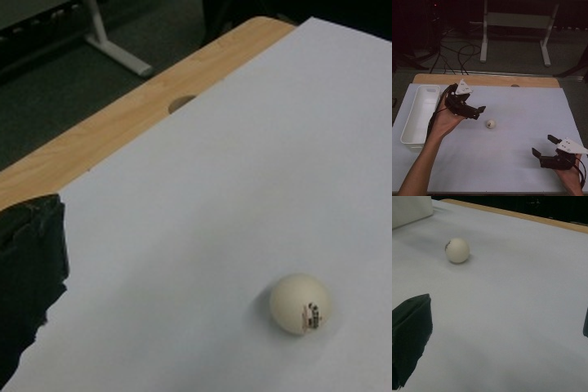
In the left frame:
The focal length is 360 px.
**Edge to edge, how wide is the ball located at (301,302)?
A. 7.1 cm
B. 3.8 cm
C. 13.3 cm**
B

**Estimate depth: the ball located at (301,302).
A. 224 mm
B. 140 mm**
A

